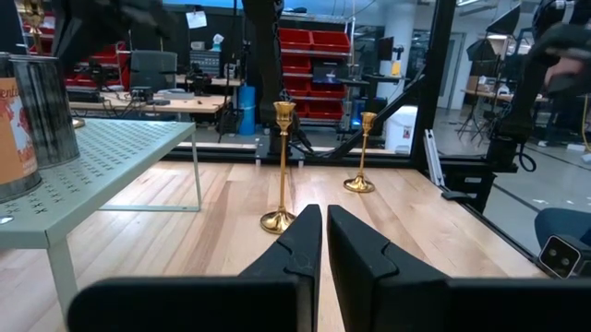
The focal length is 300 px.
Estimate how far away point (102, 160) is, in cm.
27.8
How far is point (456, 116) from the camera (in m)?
3.815
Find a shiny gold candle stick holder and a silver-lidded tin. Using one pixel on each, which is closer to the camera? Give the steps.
Shiny gold candle stick holder: pixel (357, 184), depth ~ 64.6 cm
Silver-lidded tin: pixel (38, 70), depth ~ 23.8 cm
Compare the depths: 23.8 < 64.6
Answer: silver-lidded tin
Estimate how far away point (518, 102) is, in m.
0.705
